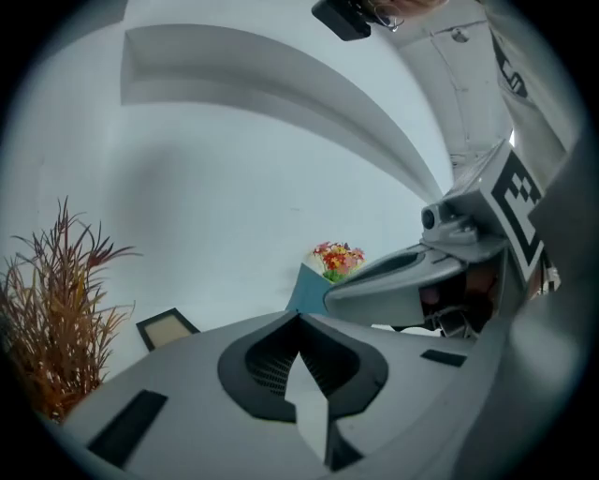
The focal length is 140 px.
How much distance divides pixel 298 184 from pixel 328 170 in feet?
0.467

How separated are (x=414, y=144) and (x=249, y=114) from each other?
784 mm

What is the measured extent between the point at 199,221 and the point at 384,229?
83.5 cm

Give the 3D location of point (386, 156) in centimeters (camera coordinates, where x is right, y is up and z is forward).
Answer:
(47.6, 47.0, 65.3)

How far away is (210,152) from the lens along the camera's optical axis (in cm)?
28.1

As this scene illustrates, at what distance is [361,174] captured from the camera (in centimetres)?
56.3

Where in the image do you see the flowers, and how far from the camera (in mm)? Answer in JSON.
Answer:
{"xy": [338, 259], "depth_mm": 350}

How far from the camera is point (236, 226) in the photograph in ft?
1.150

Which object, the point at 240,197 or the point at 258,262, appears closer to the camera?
the point at 240,197

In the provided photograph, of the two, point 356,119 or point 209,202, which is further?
point 356,119

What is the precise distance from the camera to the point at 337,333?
70 millimetres

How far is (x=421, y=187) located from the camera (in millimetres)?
1038

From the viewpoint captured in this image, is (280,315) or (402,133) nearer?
(280,315)

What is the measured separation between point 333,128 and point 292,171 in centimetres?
26.4

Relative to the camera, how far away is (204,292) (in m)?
0.328

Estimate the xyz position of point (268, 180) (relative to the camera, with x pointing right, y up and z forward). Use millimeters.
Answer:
(-91, 166, 372)

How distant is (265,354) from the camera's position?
0.202 ft

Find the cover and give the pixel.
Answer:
(304,288)

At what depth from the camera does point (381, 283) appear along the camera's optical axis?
8.0 cm
